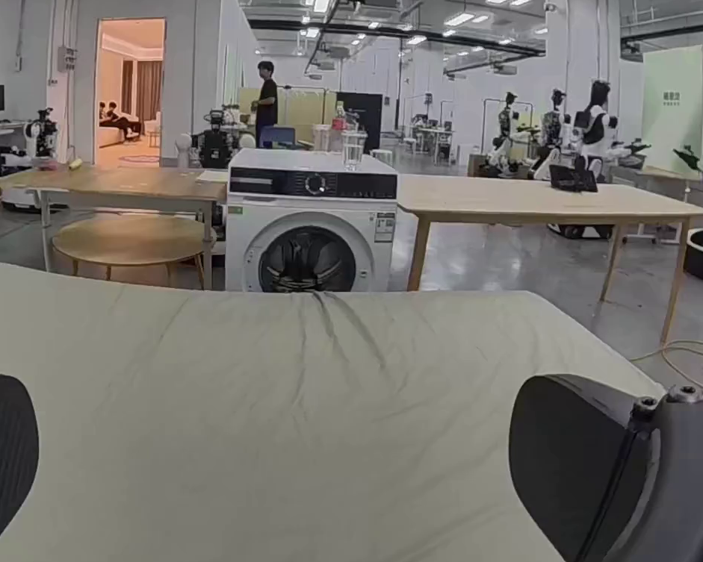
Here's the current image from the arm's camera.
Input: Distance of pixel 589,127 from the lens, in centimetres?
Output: about 364 centimetres
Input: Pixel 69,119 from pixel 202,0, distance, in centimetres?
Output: about 278 centimetres
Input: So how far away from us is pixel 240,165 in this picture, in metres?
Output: about 1.33 metres
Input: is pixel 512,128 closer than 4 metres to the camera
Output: no
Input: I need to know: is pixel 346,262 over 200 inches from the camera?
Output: no
